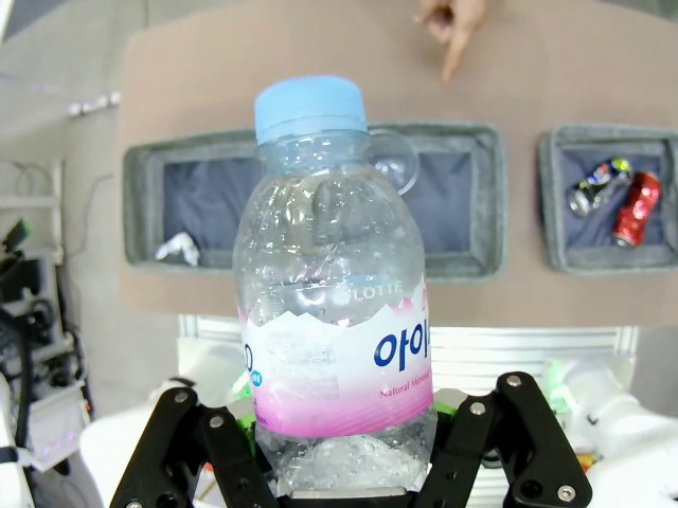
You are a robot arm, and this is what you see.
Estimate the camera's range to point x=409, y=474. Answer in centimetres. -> 9.5
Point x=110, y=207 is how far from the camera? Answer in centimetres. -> 173.2
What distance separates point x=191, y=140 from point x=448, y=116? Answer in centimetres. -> 42.2
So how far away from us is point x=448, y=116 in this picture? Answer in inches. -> 22.5
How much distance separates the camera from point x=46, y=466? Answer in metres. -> 1.607
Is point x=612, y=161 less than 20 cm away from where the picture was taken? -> no
